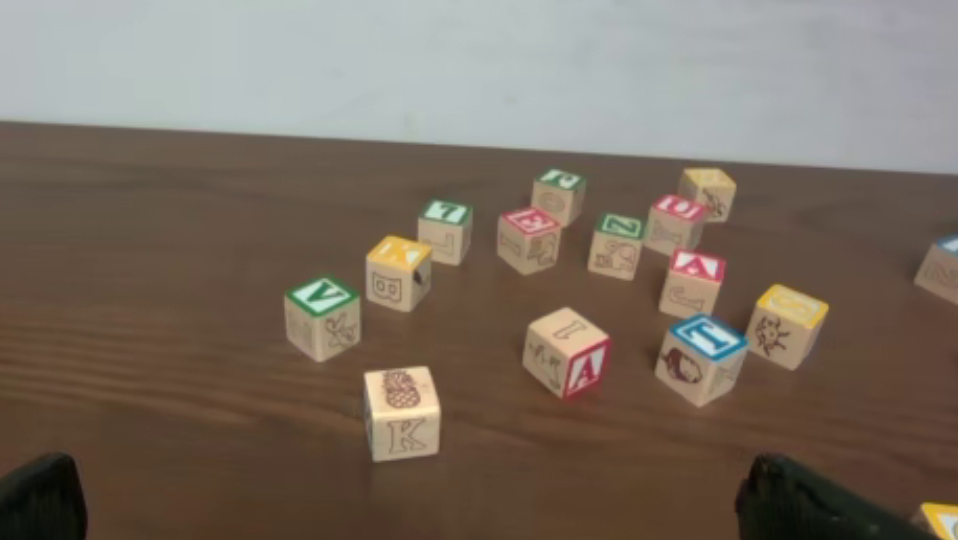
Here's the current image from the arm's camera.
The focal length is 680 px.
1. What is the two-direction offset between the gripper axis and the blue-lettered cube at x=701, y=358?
The gripper should go 5.7 in to the right and 4.7 in down.
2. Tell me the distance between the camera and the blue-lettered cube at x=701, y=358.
About 13.0 in from the camera.
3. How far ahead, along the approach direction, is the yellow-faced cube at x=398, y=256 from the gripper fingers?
11.3 in more.
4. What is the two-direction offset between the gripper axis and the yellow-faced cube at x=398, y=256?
The alignment correction needed for the yellow-faced cube at x=398, y=256 in the gripper's frame is 0.2 in to the left and 4.1 in down.
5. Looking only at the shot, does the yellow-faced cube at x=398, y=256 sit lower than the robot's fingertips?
No.
